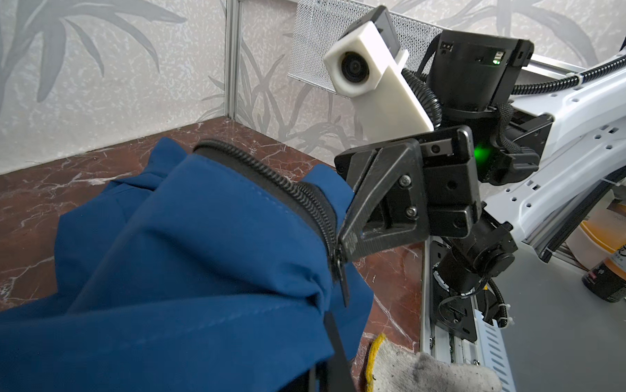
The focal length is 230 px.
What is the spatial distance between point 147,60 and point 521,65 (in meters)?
0.717

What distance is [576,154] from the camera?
0.306 meters

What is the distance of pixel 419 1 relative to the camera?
1.742 feet

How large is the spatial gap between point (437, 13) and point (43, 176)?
0.849 m

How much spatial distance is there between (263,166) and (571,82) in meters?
0.368

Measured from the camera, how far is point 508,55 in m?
0.168

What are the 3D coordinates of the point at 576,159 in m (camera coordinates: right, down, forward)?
(0.358, -0.046, 0.305)

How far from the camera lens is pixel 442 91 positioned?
193mm

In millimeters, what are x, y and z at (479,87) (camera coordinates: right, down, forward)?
(132, -81, 180)

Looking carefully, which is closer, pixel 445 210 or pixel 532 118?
pixel 445 210

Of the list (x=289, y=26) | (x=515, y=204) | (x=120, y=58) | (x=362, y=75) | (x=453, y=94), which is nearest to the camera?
(x=362, y=75)

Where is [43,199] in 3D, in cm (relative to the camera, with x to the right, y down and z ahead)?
(-42.8, 0.5, 37.9)

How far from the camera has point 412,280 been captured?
431 millimetres

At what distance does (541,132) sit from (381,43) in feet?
0.681

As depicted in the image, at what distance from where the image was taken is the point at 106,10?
0.465 meters

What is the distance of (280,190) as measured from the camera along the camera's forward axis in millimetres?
86

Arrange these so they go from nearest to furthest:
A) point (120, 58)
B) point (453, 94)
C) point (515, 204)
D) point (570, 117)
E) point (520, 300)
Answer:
point (453, 94) < point (570, 117) < point (515, 204) < point (520, 300) < point (120, 58)

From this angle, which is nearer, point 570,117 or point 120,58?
point 570,117

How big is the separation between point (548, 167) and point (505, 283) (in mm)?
280

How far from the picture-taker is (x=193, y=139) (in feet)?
2.076

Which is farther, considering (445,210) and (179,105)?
(179,105)

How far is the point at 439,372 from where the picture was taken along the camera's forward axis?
0.952 feet
